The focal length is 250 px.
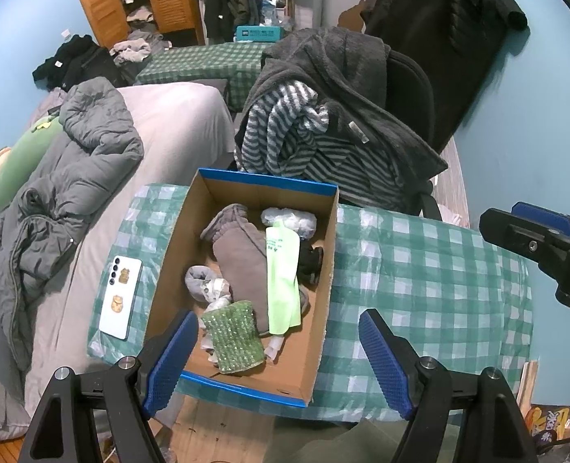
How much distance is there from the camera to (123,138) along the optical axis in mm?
780

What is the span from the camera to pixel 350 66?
46.3 cm

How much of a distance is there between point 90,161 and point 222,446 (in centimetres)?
130.9

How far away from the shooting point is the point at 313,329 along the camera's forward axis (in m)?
0.35

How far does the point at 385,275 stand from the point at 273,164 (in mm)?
356

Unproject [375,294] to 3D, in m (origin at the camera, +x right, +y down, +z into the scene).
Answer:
(0.157, 0.107, 0.402)

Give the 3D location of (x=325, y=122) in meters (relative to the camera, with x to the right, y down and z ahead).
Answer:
(0.084, -0.226, 0.481)

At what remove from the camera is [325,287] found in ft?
1.08

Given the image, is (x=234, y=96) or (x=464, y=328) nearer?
(x=464, y=328)

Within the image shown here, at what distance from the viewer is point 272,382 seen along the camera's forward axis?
340 millimetres

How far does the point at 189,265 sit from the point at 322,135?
0.43 m

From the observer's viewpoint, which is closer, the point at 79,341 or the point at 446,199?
the point at 79,341

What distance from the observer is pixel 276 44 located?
45.5cm

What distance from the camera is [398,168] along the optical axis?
56.0 centimetres

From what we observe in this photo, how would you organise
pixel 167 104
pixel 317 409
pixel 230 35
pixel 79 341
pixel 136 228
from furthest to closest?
pixel 230 35 → pixel 167 104 → pixel 79 341 → pixel 136 228 → pixel 317 409

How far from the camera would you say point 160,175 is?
0.84 metres

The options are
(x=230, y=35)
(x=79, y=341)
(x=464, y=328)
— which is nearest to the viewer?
(x=464, y=328)

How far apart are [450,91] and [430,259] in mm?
843

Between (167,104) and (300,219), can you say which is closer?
(300,219)

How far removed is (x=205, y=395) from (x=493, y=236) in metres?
0.43

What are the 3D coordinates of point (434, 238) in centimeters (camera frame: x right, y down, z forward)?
(30.5, 1.0, 44.5)

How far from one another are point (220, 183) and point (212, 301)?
0.622 ft

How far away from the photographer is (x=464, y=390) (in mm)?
60
